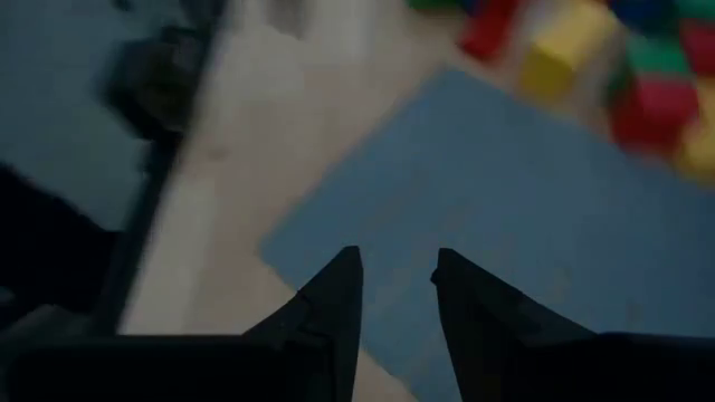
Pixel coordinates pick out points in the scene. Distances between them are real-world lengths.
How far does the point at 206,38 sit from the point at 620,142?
12.06 inches

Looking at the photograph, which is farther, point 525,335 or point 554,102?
point 554,102

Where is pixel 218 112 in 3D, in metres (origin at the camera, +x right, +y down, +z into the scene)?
(-0.099, -0.063, 0.249)

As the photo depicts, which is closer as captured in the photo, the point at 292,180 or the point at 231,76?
the point at 292,180

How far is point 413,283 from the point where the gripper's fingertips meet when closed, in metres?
0.07

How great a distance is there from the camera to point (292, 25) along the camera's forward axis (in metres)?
0.29

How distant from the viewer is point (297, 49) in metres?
0.28

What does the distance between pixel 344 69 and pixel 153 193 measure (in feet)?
0.50

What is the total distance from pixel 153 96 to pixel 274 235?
10.9 centimetres

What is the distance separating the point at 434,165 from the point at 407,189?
0.02m

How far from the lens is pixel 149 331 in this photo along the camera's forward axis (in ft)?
0.57

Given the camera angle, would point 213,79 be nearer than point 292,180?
No

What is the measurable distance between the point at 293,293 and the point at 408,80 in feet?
0.53

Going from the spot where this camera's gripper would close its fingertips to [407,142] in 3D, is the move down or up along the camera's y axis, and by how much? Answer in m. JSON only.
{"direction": "up", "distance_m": 0.056}

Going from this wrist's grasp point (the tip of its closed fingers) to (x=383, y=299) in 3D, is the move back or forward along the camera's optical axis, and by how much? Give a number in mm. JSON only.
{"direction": "forward", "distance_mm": 66}

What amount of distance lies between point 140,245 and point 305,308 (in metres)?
0.17

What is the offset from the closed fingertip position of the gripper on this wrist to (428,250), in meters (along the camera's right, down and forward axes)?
(0.024, 0.006, 0.077)

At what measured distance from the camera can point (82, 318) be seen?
0.18 meters

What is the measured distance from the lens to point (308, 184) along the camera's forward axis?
0.699 ft

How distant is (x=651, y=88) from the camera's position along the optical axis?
7.90 inches

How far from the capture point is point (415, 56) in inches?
10.33

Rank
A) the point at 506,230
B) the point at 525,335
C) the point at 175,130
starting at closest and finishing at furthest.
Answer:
the point at 525,335 → the point at 506,230 → the point at 175,130

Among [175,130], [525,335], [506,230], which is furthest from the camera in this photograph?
[175,130]

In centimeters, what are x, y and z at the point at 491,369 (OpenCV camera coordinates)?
(2.5, 3.1, 6.8)

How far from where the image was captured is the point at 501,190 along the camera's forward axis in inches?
7.90

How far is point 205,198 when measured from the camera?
8.41 inches

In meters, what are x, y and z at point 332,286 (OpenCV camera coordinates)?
(-0.006, 0.018, 0.077)
